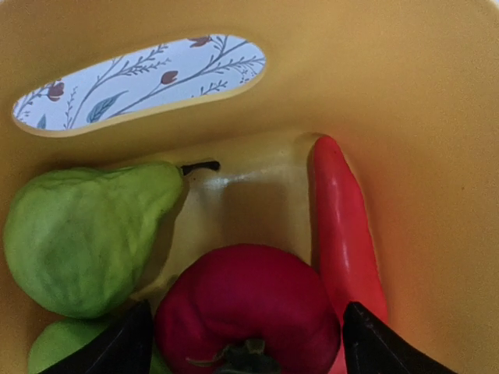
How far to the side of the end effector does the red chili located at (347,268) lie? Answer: Probably 1.7 inches to the right.
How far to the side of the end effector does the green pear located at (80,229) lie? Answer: Approximately 2.3 inches to the left.
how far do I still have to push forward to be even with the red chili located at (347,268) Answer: 0.8 inches from the fingertips.
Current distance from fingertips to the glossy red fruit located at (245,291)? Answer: The fingertips are 1.0 inches from the glossy red fruit located at (245,291).
